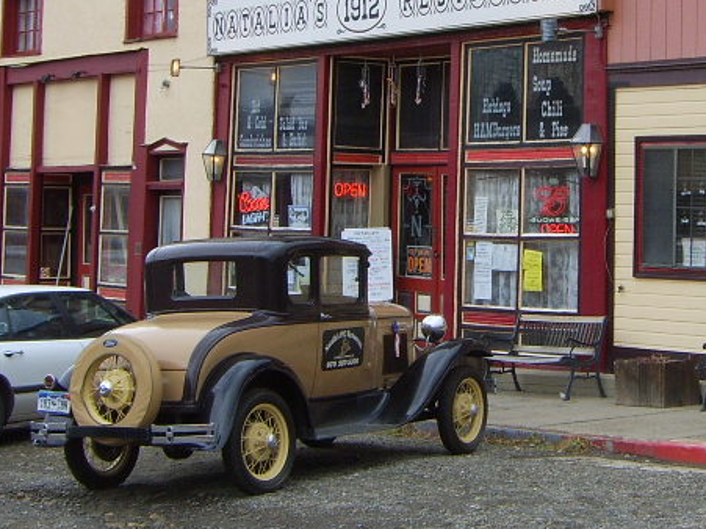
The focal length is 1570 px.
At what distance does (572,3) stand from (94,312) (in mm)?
6715

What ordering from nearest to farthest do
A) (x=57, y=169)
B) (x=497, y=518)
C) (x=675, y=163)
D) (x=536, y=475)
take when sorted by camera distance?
(x=497, y=518) < (x=536, y=475) < (x=675, y=163) < (x=57, y=169)

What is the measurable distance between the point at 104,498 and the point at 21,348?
138 inches

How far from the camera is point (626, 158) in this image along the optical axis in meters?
18.2

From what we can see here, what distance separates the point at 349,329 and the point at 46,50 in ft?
55.8

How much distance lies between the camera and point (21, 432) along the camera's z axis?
16165 mm

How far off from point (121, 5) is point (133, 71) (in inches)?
47.0

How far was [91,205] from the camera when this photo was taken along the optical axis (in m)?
28.3

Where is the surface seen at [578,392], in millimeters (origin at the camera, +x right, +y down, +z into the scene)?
(2650, 1502, 18477)

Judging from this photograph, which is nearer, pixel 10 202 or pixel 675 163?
pixel 675 163

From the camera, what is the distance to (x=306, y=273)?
1310 cm

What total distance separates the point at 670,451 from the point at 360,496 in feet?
10.9

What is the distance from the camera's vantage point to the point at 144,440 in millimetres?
11696

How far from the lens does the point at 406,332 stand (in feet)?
46.2

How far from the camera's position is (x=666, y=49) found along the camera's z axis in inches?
698

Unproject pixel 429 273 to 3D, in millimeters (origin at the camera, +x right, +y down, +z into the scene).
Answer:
(1063, 119, 21806)

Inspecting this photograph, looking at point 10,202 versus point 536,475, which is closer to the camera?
point 536,475

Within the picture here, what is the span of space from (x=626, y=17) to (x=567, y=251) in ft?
9.64

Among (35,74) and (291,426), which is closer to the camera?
(291,426)

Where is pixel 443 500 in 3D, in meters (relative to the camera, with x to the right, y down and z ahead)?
(0.67, 1.71, 11.57)

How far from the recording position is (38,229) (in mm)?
29175

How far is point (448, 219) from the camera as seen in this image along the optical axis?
20731 millimetres

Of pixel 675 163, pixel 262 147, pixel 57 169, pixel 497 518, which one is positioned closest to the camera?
pixel 497 518
